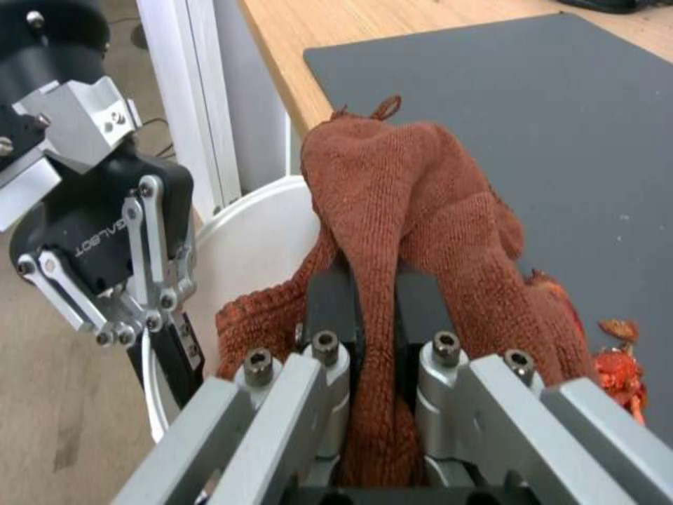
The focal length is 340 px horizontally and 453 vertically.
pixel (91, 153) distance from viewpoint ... 17.8 cm
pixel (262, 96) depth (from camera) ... 95.4 cm
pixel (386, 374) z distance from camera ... 9.5 cm
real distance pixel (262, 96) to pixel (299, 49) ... 63.3 cm
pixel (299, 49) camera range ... 36.7 cm
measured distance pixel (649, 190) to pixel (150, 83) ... 209.0 cm
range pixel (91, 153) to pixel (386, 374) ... 17.8 cm
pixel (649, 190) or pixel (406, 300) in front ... pixel (406, 300)
